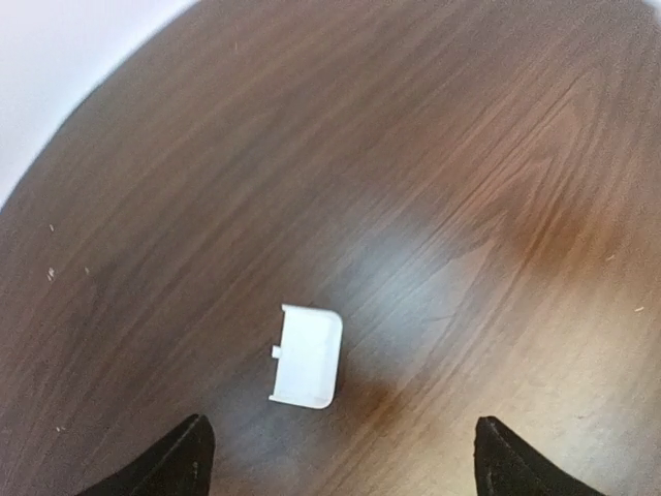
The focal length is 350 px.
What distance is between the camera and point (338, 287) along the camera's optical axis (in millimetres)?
208

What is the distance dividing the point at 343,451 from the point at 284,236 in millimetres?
138

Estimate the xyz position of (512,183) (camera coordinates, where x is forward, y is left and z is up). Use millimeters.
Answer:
(209, -116, 50)

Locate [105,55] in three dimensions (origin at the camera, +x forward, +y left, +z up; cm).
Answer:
(31.2, 28.8, 25.0)

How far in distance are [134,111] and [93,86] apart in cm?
12.0

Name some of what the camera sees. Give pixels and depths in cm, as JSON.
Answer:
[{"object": "small white battery cover", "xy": [307, 357], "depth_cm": 19.3}]

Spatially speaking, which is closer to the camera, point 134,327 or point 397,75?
point 134,327

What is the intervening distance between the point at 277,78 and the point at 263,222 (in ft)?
0.43

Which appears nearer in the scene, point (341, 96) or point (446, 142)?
point (446, 142)

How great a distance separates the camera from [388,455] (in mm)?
177

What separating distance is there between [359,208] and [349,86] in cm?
10.5

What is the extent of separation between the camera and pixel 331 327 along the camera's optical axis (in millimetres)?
194

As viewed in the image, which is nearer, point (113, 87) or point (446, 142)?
point (446, 142)

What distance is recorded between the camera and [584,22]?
24.4 cm

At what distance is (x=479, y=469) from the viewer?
0.09 m

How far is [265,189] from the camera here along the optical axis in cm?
23.2

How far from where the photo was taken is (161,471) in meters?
0.06

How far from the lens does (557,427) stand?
16.5 centimetres
